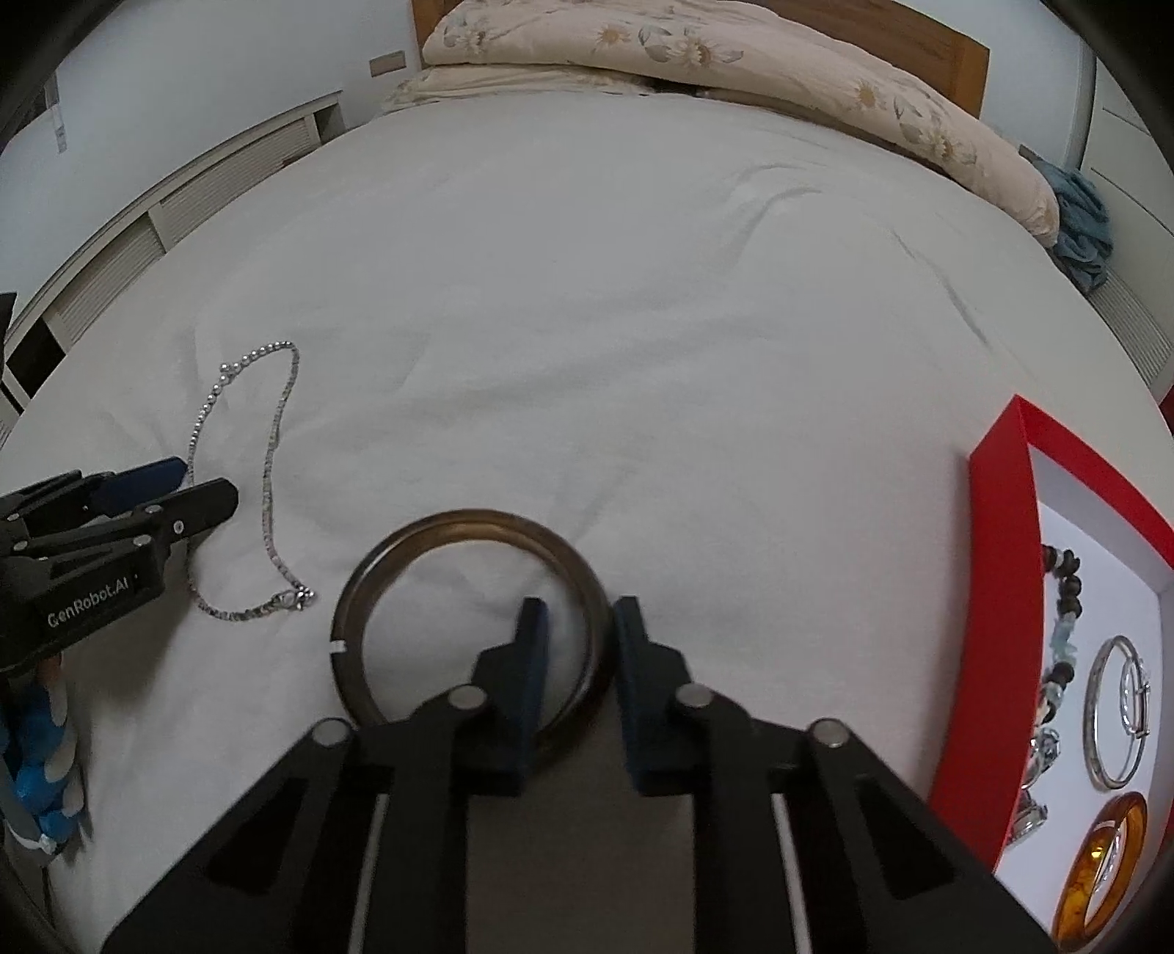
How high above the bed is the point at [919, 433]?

It's 0.0cm up.

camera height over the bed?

It's 10.9cm up.

